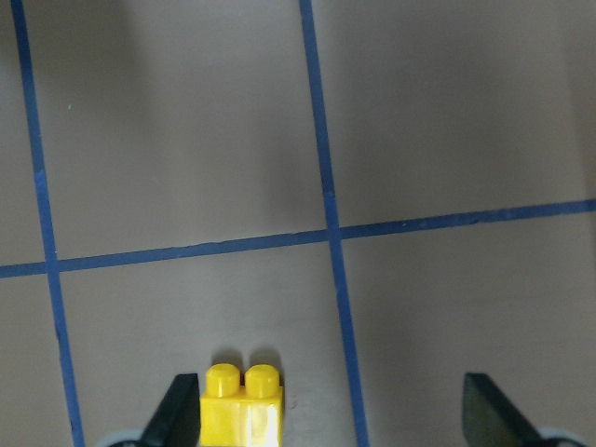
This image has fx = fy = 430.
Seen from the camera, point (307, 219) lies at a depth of 14.1 inches.
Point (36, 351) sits 14.5 inches from the camera.
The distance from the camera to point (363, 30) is 13.9 inches.
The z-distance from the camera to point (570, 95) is 13.7 inches.
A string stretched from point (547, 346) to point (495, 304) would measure 2.1 inches.
